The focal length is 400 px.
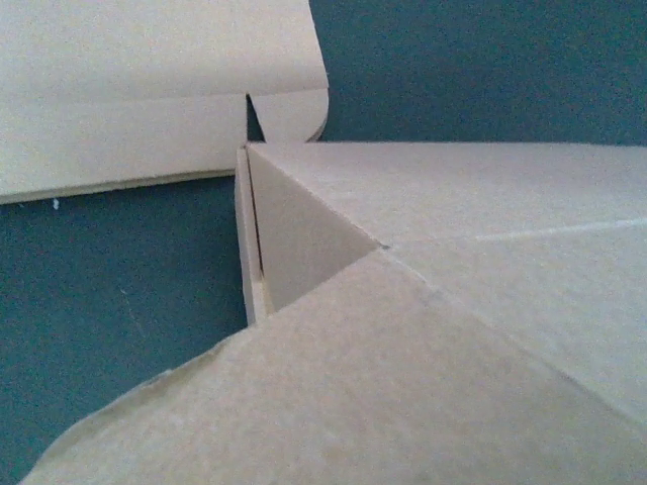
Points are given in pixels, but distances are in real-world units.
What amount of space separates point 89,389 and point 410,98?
30.5cm

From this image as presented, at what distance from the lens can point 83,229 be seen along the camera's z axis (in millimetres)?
240

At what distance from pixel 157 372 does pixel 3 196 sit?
13.4 cm

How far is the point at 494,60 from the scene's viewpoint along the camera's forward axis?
356mm

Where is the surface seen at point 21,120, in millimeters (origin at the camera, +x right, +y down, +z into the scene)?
(-181, -75, 235)

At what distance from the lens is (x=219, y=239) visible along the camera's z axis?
261 millimetres

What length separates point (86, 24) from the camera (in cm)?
25.9

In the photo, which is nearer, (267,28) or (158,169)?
(158,169)

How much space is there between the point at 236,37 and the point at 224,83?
0.038 metres

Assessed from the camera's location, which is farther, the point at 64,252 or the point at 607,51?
the point at 607,51

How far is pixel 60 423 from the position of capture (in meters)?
0.219

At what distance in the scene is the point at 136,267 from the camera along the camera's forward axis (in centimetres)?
24.4

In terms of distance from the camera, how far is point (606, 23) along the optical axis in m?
0.407

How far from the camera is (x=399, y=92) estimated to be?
32.1 cm

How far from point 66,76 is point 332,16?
19.9 centimetres

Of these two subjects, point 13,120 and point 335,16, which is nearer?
point 13,120

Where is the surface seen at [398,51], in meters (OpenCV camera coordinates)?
(0.062, -0.163, 0.329)

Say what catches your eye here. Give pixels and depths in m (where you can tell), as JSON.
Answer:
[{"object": "box", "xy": [455, 303]}, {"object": "flat sheet", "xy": [152, 101], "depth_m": 0.259}]
